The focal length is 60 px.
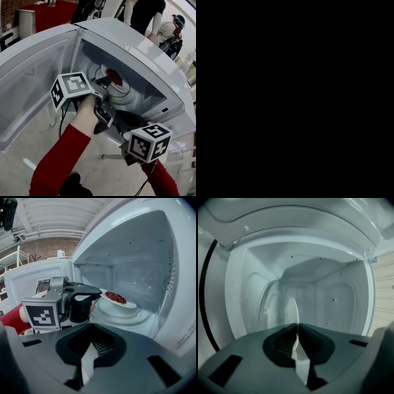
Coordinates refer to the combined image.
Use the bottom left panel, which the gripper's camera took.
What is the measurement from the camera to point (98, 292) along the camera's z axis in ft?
0.56

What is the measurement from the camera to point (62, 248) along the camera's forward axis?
1.36 metres

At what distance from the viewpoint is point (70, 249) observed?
1.50m

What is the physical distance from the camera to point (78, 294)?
0.14 metres

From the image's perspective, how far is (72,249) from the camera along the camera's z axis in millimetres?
1542

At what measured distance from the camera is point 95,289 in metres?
0.17

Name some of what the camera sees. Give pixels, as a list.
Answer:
- glass turntable (123,316)

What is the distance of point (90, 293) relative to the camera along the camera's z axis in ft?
0.51

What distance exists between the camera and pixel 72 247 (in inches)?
60.13
